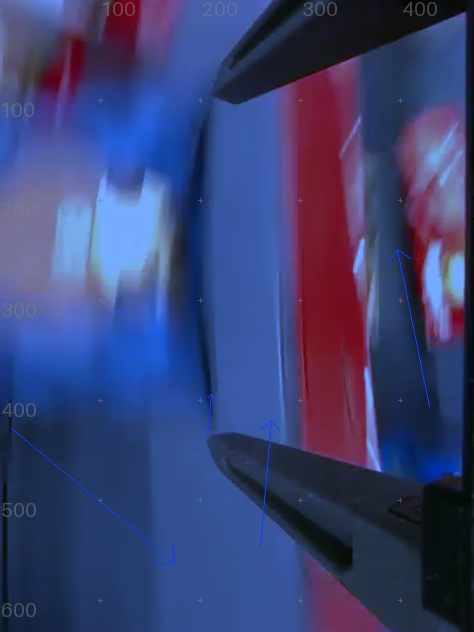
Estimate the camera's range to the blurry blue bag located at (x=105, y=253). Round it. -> It's 23 centimeters away.
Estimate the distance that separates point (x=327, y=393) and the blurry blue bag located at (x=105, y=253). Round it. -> Around 14 centimeters, point to point.
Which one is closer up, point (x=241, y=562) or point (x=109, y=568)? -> The nearer one is point (x=241, y=562).
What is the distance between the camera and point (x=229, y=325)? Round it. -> 26 centimeters.
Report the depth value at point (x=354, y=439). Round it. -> The camera is 23 centimeters from point (x=354, y=439).
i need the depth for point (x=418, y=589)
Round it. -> Somewhere near 7 centimeters.
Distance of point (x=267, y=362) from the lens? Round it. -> Estimated at 24 centimeters.
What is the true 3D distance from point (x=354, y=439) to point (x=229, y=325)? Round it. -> 9 centimeters or so.
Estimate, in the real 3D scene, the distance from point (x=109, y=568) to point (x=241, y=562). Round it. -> I get 18 centimeters.
